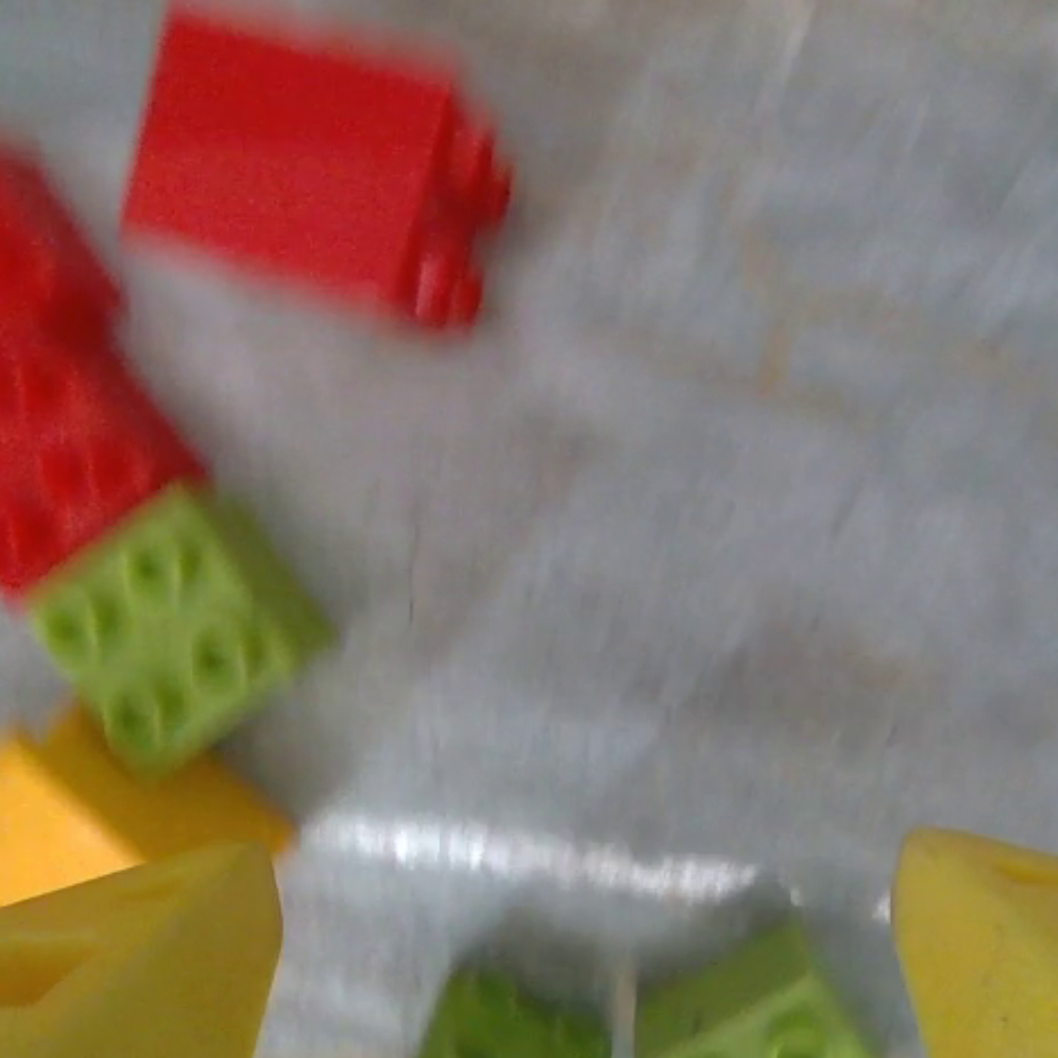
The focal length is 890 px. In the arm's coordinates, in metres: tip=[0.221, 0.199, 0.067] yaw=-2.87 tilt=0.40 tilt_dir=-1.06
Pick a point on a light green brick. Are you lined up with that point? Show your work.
Light green brick: pixel (495, 1036)
Spot straight below the gripper: (617, 739)
Gap right in the picture ≈ -0.020 m
Gap up in the picture ≈ -0.045 m
Picture right, in the arm's axes = (cos(yaw), sin(yaw)) = (cos(-2.87), sin(-2.87)) = (-0.963, -0.268)
Picture up, in the arm's axes = (-sin(yaw), cos(yaw)) = (0.268, -0.963)
Move = gap right * picture right + gap up * picture up = -0.020 * (-0.963, -0.268) + (-0.045) * (0.268, -0.963) = (0.007, 0.049) m
New position = tip + move = (0.221, 0.199) + (0.007, 0.049) = (0.228, 0.248) m
Distance to move = sqrt(0.007^2 + 0.049^2) = 0.049 m
Lined up (within 0.02 m)? 0.049 >= 0.02, so no
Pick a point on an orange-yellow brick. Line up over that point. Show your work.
Orange-yellow brick: pixel (53, 816)
Spot straight below the gripper: (617, 739)
Gap right in the picture ≈ -0.076 m
Gap up in the picture ≈ -0.003 m
Picture right, in the arm's axes = (cos(yaw), sin(yaw)) = (cos(-2.87), sin(-2.87)) = (-0.963, -0.268)
Picture up, in the arm's axes = (-sin(yaw), cos(yaw)) = (0.268, -0.963)
Move = gap right * picture right + gap up * picture up = -0.076 * (-0.963, -0.268) + (-0.003) * (0.268, -0.963) = (0.072, 0.023) m
New position = tip + move = (0.221, 0.199) + (0.072, 0.023) = (0.293, 0.222) m
Distance to move = sqrt(0.072^2 + 0.023^2) = 0.076 m
Already lined up (within 0.02 m)? 0.076 >= 0.02, so no
